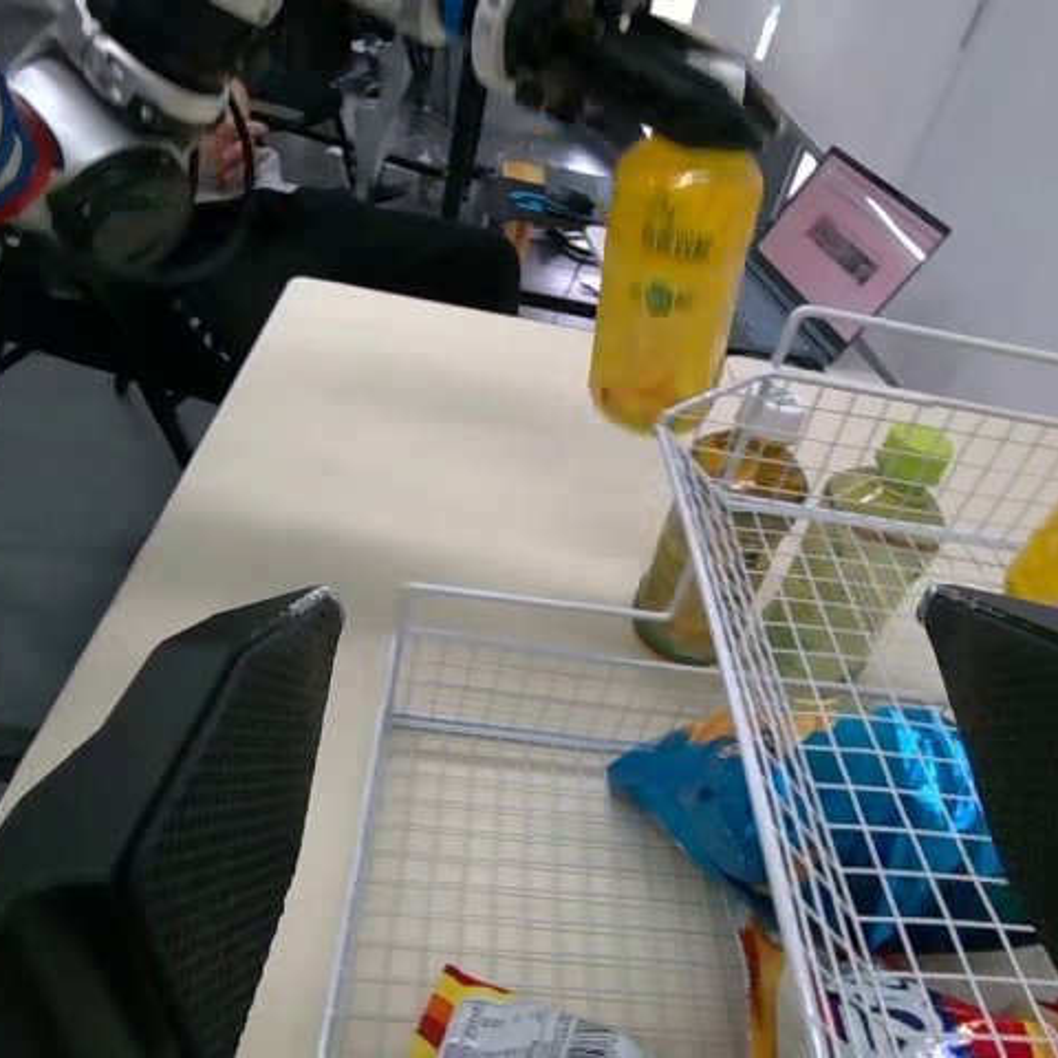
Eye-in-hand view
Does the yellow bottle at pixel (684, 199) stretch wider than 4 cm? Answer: yes
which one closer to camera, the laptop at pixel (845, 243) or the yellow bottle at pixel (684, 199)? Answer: the yellow bottle
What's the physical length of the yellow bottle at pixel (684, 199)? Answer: 12 cm
